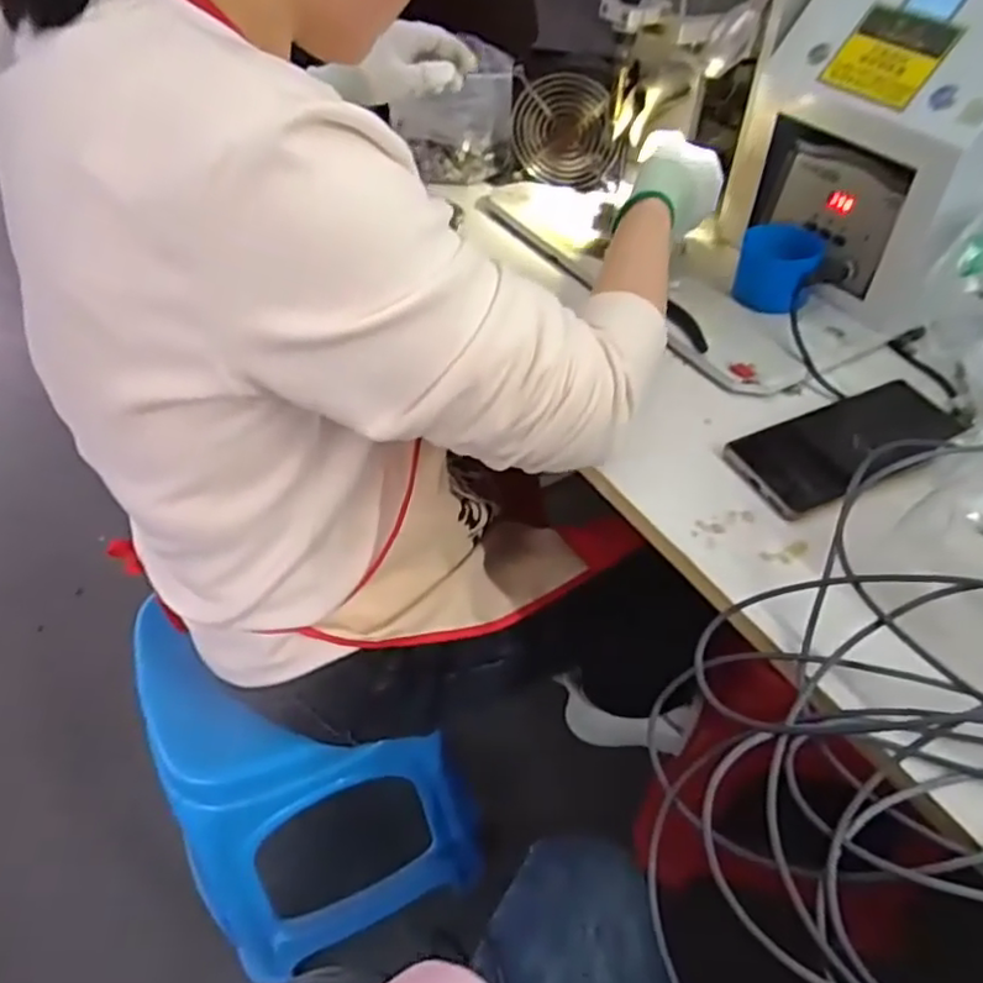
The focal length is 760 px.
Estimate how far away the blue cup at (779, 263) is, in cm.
63.5
